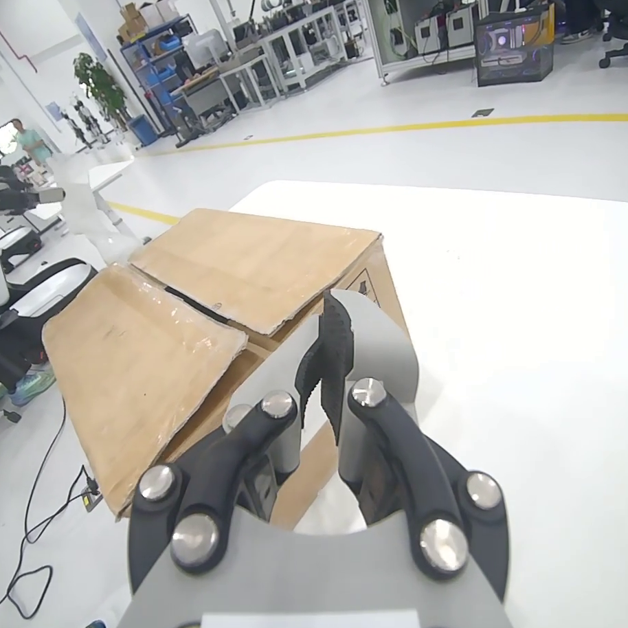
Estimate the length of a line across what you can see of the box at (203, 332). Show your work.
True span ≈ 24.8 cm
Edge pixels: (71, 418), (361, 230)
Apparent span = √((361 - 71)² + (418 - 230)²) = 346 px
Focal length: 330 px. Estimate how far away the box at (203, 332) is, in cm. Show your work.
Distance from the camera = focal length · true span / apparent span = 330 · 24.8 / 346 = 23.7 cm
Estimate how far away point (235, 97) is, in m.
5.08
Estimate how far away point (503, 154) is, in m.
1.69
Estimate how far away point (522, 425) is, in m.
0.27
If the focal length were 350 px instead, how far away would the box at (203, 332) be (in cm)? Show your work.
Distance from the camera = focal length · true span / apparent span = 350 · 24.8 / 346 = 25.1 cm
